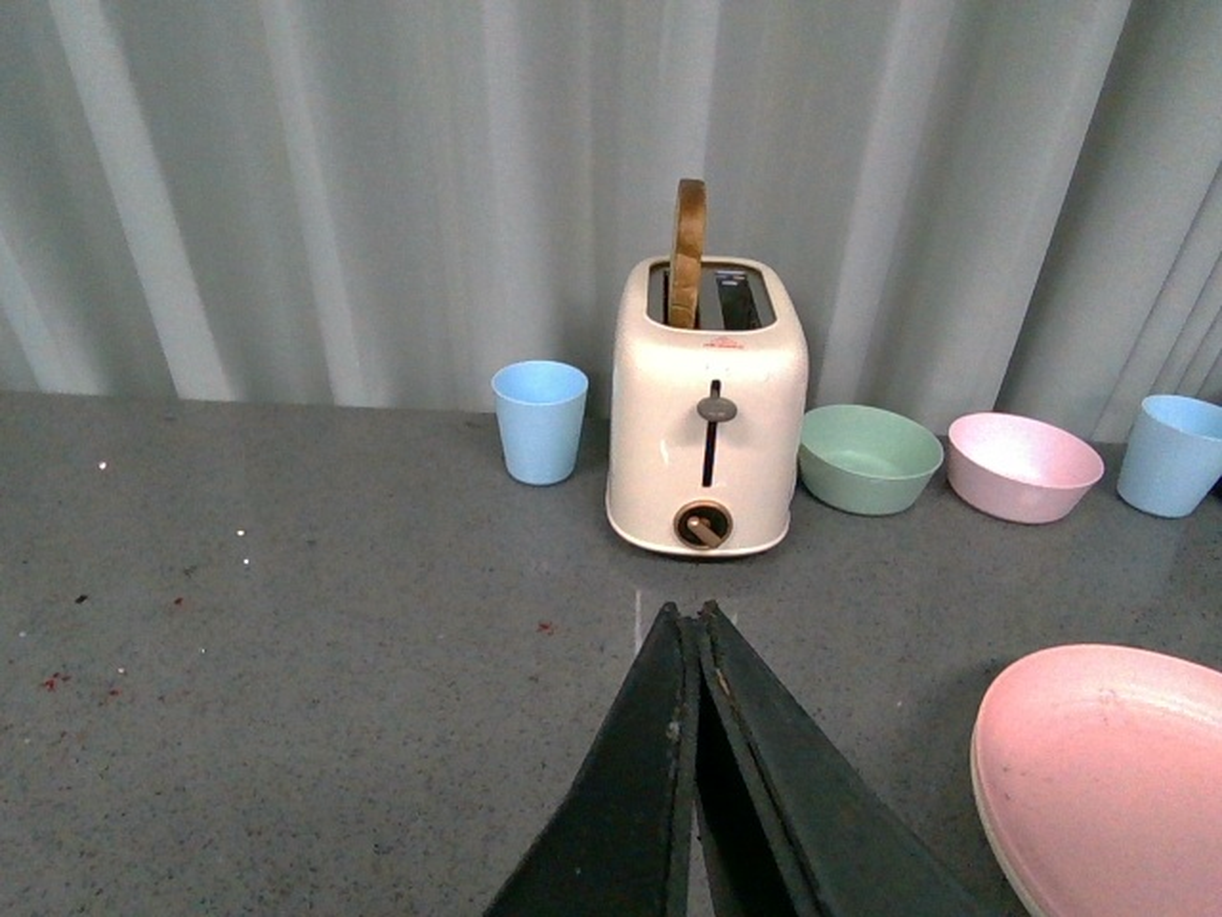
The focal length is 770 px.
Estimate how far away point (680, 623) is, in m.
0.09
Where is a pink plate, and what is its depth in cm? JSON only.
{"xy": [1096, 744], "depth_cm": 41.8}
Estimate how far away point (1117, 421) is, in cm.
72.1
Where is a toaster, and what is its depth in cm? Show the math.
Position in the image: (707, 396)
Edges: (611, 401), (803, 412)
Span in pixels = √((803 − 611)² + (412 − 401)²) = 192 px
Actual span ≈ 12.8 cm
Distance from the camera = focal length × actual span ÷ span in pixels = 770 × 12.8 ÷ 192 = 51.3 cm
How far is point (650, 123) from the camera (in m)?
0.60
